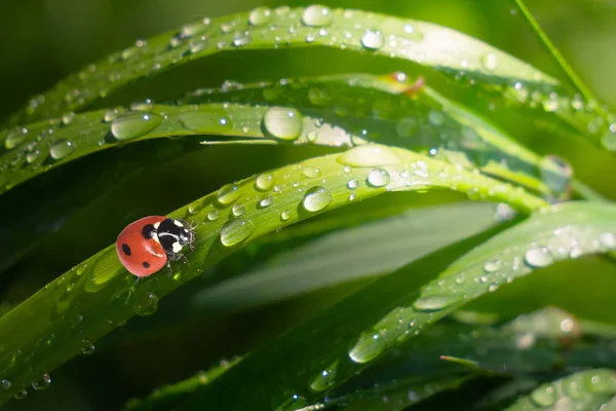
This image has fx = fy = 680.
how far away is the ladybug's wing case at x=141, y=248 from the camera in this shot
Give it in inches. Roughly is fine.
It's roughly 2 inches from the lens.
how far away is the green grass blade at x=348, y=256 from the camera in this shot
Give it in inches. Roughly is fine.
Close to 3 inches.
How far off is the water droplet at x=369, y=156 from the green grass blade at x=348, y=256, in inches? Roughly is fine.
It comes to 1 inch.
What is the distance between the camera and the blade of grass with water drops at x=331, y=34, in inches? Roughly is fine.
It's roughly 3 inches from the lens.
